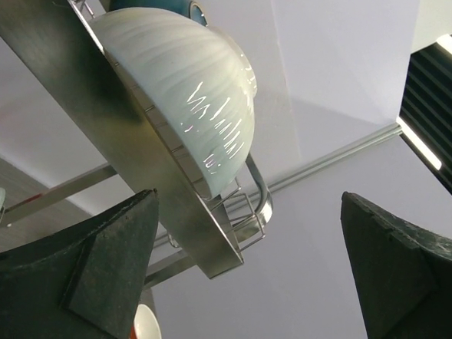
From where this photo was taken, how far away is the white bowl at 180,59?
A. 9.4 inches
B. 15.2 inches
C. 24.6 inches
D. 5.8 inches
D
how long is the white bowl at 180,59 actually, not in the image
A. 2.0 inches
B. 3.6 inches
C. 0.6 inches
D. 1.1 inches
B
